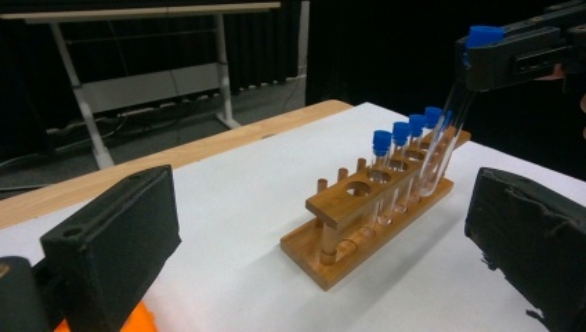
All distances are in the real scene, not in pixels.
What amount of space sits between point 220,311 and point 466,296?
0.722 ft

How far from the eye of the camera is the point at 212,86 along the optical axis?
1.861 metres

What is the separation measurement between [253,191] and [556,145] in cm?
85.2

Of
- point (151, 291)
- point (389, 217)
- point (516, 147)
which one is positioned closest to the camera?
point (151, 291)

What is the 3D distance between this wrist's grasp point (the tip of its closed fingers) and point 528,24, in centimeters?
17.1

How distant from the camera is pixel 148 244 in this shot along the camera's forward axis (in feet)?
0.242

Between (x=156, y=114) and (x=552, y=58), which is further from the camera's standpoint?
(x=156, y=114)

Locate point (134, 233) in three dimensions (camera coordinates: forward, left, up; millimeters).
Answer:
(69, 36, -15)

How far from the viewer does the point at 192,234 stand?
12.83 inches

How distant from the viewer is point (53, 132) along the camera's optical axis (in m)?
1.806

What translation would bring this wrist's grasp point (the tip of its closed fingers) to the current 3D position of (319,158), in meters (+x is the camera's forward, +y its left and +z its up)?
(0.351, -0.031, 0.020)

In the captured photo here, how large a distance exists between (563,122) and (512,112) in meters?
0.115

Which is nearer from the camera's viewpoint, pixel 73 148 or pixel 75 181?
pixel 75 181

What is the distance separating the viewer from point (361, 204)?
244 millimetres

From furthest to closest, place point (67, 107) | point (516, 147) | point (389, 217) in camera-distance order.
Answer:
point (67, 107)
point (516, 147)
point (389, 217)

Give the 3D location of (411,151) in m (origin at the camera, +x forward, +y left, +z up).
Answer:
(0.321, -0.126, 0.016)

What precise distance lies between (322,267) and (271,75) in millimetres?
2502

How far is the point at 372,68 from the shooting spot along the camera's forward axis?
1.238m

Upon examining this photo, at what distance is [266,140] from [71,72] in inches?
52.00

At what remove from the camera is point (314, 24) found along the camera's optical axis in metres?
1.433

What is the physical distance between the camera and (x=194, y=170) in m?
0.427

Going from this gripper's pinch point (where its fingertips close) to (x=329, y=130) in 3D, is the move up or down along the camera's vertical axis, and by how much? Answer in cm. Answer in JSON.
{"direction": "up", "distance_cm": 7.2}

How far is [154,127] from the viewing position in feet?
6.292

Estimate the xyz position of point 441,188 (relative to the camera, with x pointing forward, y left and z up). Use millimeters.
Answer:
(383, -190, -28)

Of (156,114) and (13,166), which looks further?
(156,114)

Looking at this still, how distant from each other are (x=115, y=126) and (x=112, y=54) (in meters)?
0.448

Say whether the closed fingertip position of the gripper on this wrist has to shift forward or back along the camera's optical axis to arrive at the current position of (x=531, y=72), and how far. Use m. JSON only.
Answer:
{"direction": "forward", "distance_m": 0.041}
